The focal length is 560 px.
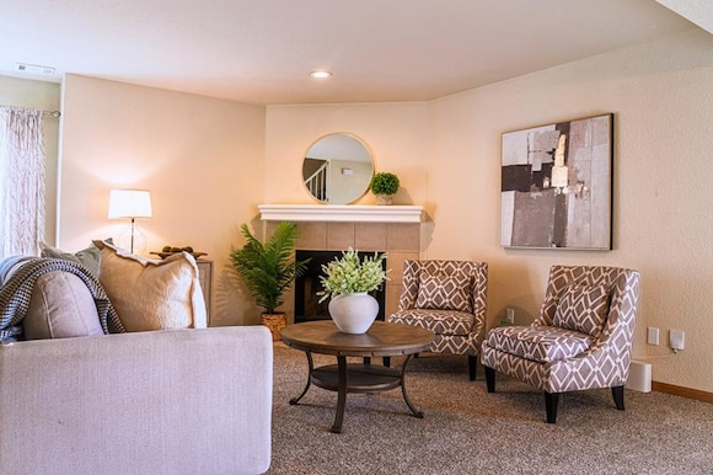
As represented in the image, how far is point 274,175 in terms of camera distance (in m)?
5.79

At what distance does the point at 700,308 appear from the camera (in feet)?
11.5

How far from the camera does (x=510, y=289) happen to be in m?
4.67

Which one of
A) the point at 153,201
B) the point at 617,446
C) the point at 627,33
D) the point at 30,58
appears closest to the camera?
the point at 617,446

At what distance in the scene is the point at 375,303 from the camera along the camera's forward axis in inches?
125

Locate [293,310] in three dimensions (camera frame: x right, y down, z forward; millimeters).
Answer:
(-652, 752, 5726)

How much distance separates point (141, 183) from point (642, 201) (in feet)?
13.6

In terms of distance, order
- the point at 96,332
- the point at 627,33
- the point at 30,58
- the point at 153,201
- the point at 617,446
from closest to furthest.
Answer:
the point at 96,332 → the point at 617,446 → the point at 627,33 → the point at 30,58 → the point at 153,201

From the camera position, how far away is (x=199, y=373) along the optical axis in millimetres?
1858

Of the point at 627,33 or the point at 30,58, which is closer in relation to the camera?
the point at 627,33

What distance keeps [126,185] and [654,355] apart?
4.46m

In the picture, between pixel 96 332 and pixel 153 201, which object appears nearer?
pixel 96 332

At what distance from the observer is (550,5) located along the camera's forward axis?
3.20 m

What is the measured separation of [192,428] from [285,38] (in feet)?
9.16

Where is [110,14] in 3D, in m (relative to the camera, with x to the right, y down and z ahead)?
(-1.52, -1.38, 3.41)

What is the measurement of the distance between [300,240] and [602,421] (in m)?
3.37

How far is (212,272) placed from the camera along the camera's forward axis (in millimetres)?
5291

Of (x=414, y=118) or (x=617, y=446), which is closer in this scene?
(x=617, y=446)

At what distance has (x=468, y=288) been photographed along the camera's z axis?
4.38 meters

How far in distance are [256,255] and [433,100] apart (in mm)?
2264

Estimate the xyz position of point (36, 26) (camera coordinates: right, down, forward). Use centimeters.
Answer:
(-213, -140, 367)

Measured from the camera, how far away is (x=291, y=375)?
3930 millimetres

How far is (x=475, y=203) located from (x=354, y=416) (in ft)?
8.35
